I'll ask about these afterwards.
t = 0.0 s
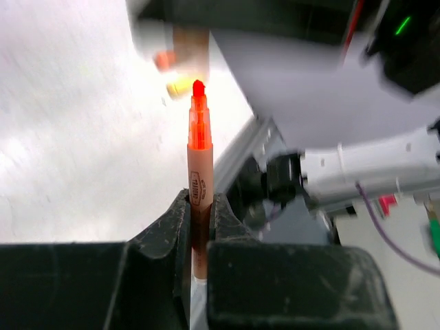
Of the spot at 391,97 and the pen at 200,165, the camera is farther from the spot at 391,97.
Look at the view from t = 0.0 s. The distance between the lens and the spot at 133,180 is 380 mm.
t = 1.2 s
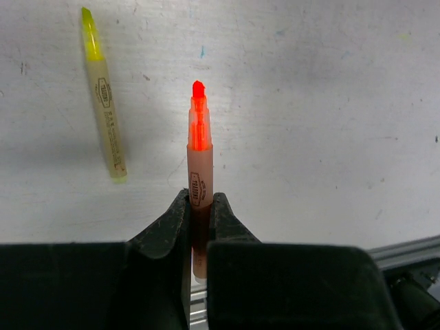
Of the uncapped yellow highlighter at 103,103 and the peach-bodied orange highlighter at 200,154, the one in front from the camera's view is the peach-bodied orange highlighter.
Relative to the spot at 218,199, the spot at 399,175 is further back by 172 mm.
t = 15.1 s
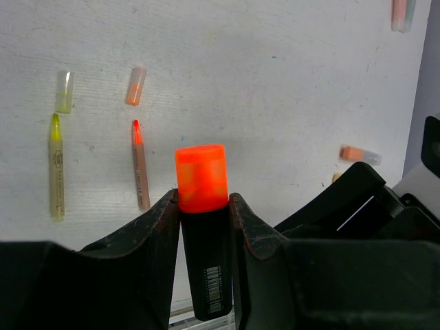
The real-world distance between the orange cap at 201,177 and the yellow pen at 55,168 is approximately 192 mm.
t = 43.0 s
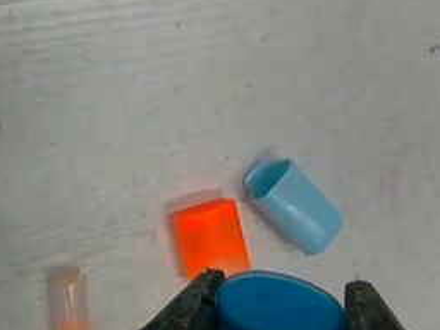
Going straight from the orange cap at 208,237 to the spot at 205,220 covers 8 mm.
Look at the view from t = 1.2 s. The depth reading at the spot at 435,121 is 278 mm.
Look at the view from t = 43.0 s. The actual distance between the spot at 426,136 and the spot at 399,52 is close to 44 mm.
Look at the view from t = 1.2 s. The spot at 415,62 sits 234 mm from the camera.
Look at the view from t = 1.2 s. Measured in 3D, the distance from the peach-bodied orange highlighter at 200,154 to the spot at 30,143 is 123 mm.
